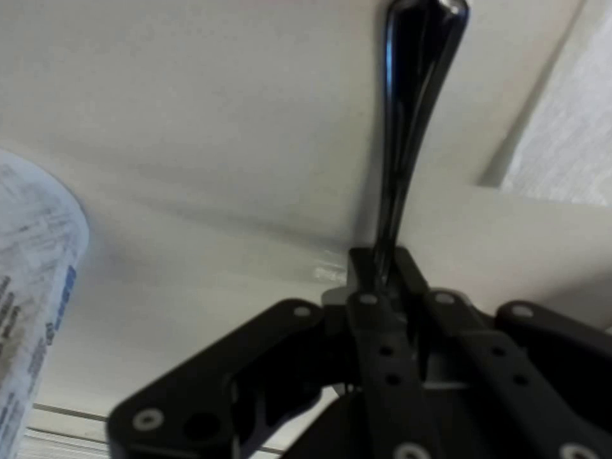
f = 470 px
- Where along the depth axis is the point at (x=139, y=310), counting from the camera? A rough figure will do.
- It's 8 in away.
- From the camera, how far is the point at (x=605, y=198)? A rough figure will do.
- Roughly 6 in from the viewpoint.
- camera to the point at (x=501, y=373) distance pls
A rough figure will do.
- 4 in, roughly.
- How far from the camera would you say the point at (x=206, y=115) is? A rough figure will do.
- I'd estimate 5 in.
